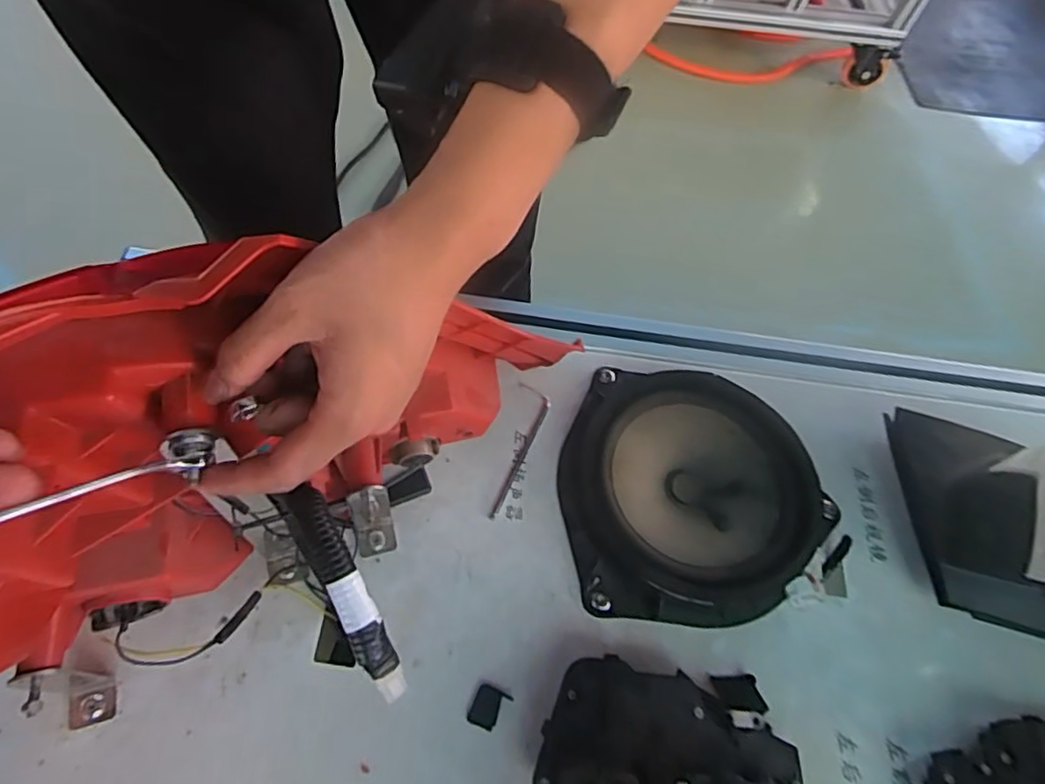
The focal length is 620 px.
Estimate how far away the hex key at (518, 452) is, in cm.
46.3
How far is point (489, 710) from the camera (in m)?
0.37
